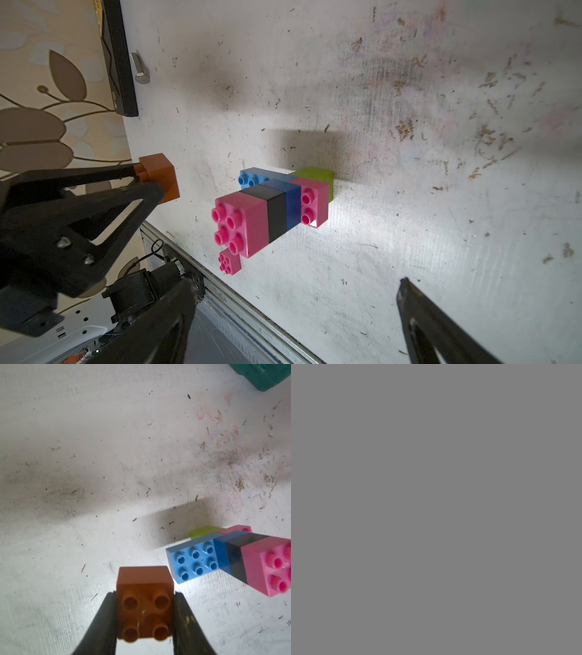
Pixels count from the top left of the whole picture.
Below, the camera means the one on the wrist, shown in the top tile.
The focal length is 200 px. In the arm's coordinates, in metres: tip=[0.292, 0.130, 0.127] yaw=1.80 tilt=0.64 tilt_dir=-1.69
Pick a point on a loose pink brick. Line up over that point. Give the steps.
Loose pink brick: at (229, 261)
Spot straight below the gripper: (372, 207)
Error right in the picture: about -0.215 m
Error up in the picture: about -0.138 m
Picture right, in the arm's axes = (cos(yaw), sin(yaw)) = (cos(1.80), sin(1.80)) = (-0.227, 0.974)
Picture up, in the arm's axes = (-sin(yaw), cos(yaw)) = (-0.974, -0.227)
Move = error right * picture right + error up * picture up = -0.215 * (-0.227, 0.974) + (-0.138) * (-0.974, -0.227) = (0.183, -0.178) m
Target = tip + move = (0.292, 0.130) + (0.183, -0.178) = (0.475, -0.048) m
Length of the move = sqrt(0.183^2 + (-0.178)^2) = 0.255 m
Already lined up (within 0.02 m)? 0.255 >= 0.02, so no
